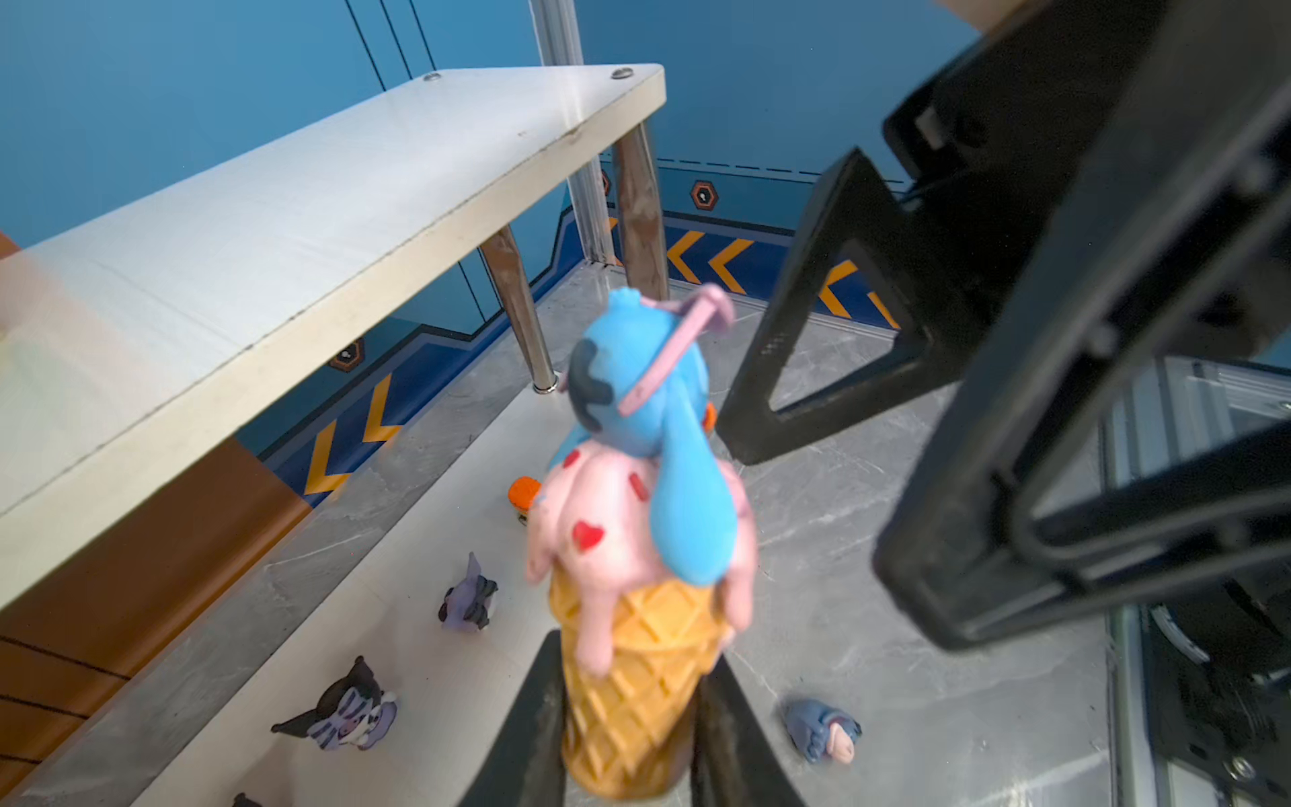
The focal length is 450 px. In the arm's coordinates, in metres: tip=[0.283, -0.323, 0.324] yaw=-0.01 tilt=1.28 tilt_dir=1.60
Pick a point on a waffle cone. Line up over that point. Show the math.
Waffle cone: pixel (629, 718)
Going straight down, the gripper lands at: (632, 651)
Offset right in the image ≈ 0.003 m
Offset up in the image ≈ -0.017 m
Image right, in the arm's axes = (cos(yaw), sin(yaw)) = (cos(-0.01), sin(-0.01)) = (1.000, -0.010)
Image up, in the arm's axes = (-sin(yaw), cos(yaw)) = (0.010, 1.000)
Move = offset right × image right + offset up × image up = 0.003 × (1.000, -0.010) + (-0.017) × (0.010, 1.000) = (0.003, -0.017) m
Target = tip + move = (0.283, -0.323) + (0.003, -0.017) = (0.286, -0.340) m
Distance to move = √(0.003² + (-0.017)²) = 0.017 m
Lined up already (within 0.02 m)? 0.017 < 0.02, so yes
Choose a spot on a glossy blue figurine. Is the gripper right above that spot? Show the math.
Glossy blue figurine: pixel (639, 371)
Going straight down, the gripper lands at: (632, 651)
Offset right in the image ≈ 0.009 m
Offset up in the image ≈ 0.015 m
Image right, in the arm's axes = (cos(yaw), sin(yaw)) = (cos(-0.01), sin(-0.01)) = (1.000, -0.010)
Image up, in the arm's axes = (-sin(yaw), cos(yaw)) = (0.010, 1.000)
Move = offset right × image right + offset up × image up = 0.009 × (1.000, -0.010) + 0.015 × (0.010, 1.000) = (0.009, 0.015) m
Target = tip + move = (0.283, -0.323) + (0.009, 0.015) = (0.292, -0.308) m
Distance to move = √(0.009² + 0.015²) = 0.017 m
Lined up (within 0.02 m)? 0.017 < 0.02, so yes
